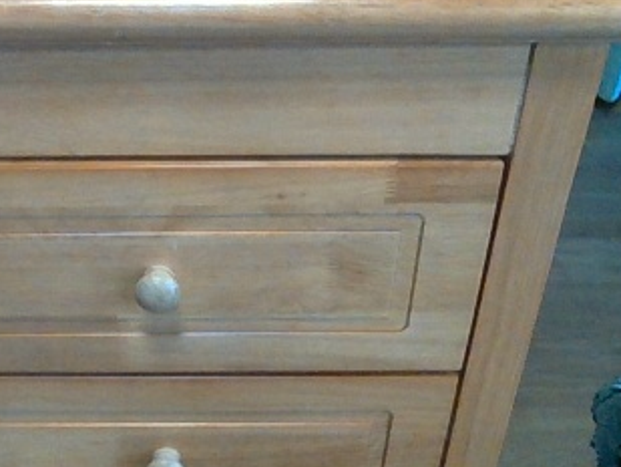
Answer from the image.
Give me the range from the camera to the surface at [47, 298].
Its depth is about 46.0 cm.
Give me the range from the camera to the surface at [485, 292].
Its depth is about 49.5 cm.
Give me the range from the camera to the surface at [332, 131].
Its depth is about 42.6 cm.
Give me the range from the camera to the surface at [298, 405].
Its depth is about 53.0 cm.
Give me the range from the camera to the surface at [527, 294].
Its depth is about 50.2 cm.
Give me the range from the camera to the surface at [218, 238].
Its depth is about 45.0 cm.
